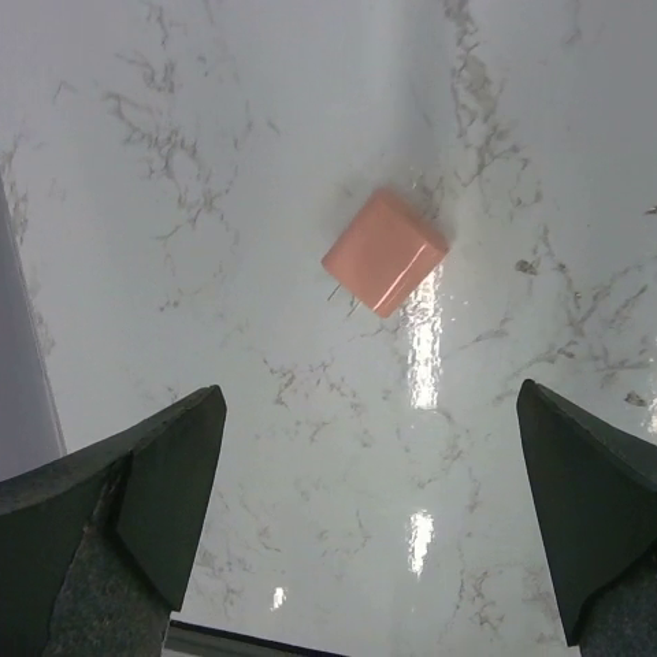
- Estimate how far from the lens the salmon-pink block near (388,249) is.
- roughly 23.5 cm
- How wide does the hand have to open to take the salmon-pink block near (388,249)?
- roughly 4.5 cm
